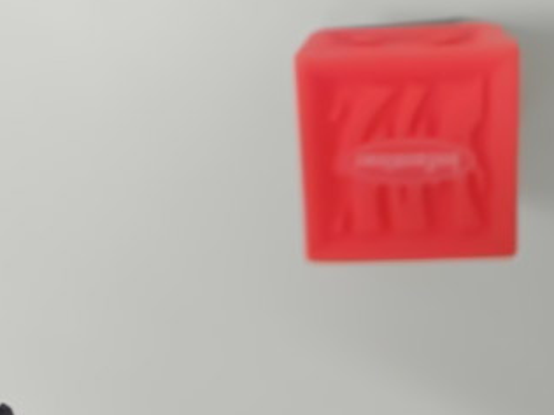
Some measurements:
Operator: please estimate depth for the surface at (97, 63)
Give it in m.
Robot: 0.331
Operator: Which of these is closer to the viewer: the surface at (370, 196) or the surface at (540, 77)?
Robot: surface at (370, 196)
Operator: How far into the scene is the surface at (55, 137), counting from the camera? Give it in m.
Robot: 0.341
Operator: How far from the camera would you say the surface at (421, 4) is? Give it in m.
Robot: 0.310
